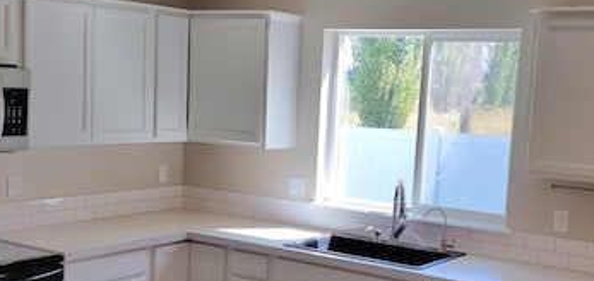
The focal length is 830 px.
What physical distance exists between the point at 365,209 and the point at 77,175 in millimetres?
1558

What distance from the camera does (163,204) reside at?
5.00m

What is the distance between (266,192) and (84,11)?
1463 mm

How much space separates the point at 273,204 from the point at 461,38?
1.44 m

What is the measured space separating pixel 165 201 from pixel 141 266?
38.1 inches

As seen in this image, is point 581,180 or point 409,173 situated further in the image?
point 409,173

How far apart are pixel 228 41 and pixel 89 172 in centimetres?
104

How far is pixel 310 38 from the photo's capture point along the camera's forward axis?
4.60 m

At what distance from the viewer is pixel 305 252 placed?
3.89m

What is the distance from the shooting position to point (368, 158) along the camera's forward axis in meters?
4.51

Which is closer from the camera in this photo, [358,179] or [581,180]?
[581,180]

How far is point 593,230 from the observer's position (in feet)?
12.2

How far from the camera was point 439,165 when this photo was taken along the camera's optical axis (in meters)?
4.23

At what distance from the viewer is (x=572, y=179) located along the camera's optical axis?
3.46m

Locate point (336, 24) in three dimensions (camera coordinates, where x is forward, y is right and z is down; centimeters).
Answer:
(450, 21, -62)

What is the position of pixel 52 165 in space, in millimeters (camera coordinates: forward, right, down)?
(4344, -1276, 131)

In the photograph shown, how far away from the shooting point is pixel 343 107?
15.1ft

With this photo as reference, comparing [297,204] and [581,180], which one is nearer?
[581,180]

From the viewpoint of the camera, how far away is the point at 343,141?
462 centimetres

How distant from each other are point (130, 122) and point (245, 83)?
64 centimetres

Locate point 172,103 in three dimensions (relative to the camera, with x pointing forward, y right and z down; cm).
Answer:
(458, -69, -20)
